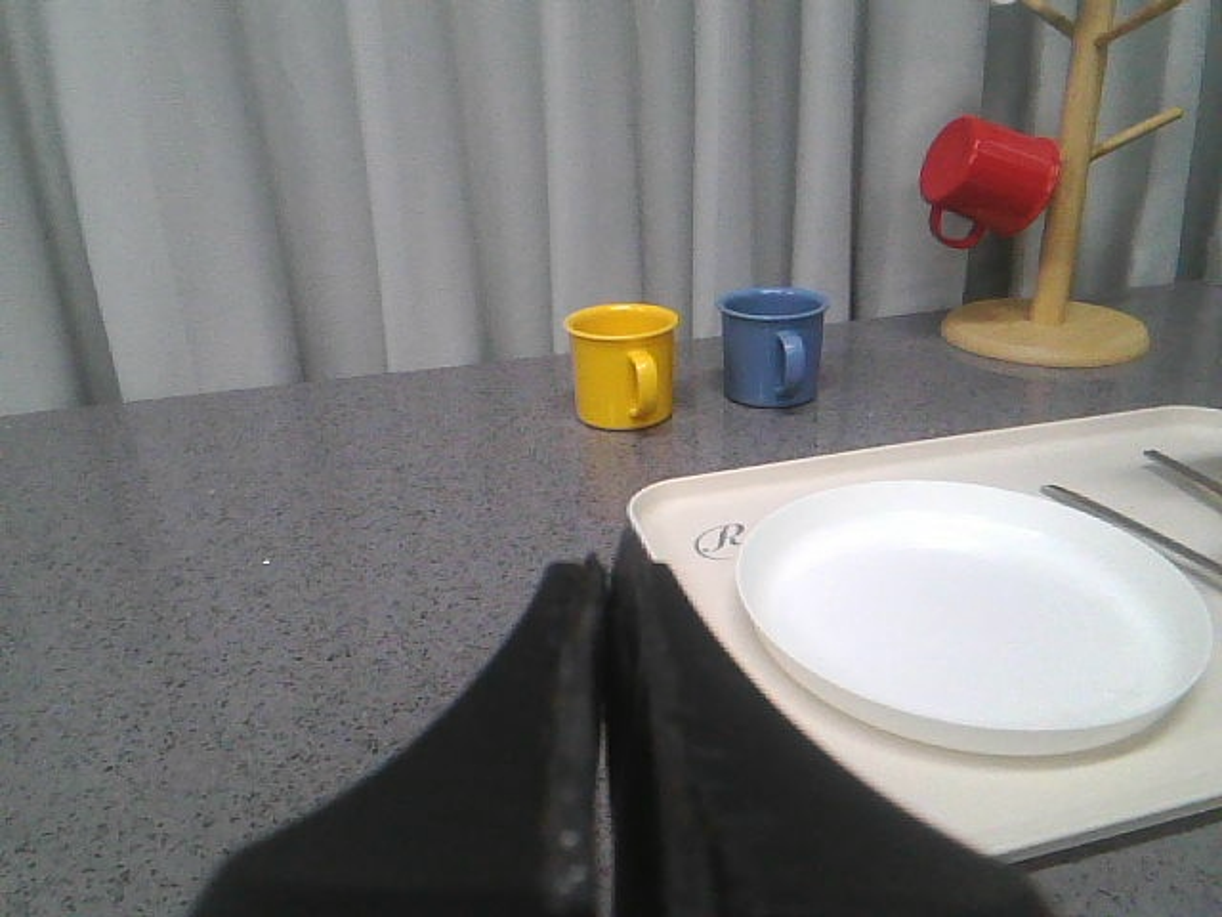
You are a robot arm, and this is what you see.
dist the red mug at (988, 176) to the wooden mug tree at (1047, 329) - 150 mm
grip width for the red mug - 98 mm
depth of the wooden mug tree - 758 mm
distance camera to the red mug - 681 mm
